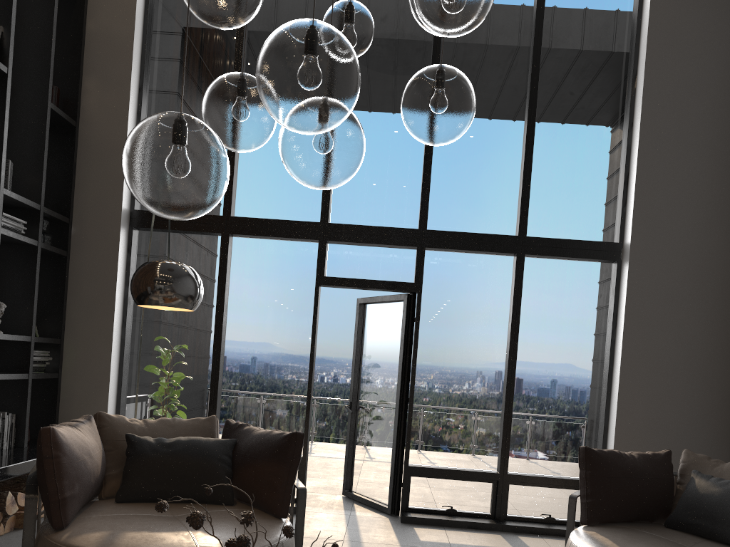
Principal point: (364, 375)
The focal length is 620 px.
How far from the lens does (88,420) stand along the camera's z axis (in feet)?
12.0

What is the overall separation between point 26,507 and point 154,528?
23.7 inches

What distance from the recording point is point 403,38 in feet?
18.0

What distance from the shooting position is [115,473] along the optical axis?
3.69 meters

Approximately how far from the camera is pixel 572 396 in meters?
5.46

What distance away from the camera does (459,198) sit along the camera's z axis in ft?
18.0

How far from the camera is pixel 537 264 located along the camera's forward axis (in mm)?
5458

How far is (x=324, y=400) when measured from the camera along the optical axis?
23134 mm

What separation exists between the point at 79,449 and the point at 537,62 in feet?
15.6

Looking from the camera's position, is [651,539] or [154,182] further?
[651,539]

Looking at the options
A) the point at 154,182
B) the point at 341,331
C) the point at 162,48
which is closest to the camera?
the point at 154,182

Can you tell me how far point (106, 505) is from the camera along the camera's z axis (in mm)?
3494

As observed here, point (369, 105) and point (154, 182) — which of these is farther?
point (369, 105)

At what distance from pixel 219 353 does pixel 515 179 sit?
301 cm

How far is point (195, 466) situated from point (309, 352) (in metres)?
2.07

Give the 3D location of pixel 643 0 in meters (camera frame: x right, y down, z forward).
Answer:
(2.36, -3.18, 5.29)

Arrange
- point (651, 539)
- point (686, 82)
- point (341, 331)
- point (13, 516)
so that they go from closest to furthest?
point (651, 539)
point (13, 516)
point (686, 82)
point (341, 331)

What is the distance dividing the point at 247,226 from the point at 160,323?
45.6 inches

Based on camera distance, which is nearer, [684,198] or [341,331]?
[684,198]

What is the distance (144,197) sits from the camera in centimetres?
138

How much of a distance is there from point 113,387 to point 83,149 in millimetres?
2046

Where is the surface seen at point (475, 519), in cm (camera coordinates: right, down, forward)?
(95, 124, 535)

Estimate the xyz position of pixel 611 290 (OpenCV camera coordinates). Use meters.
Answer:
(2.14, -0.74, 5.43)
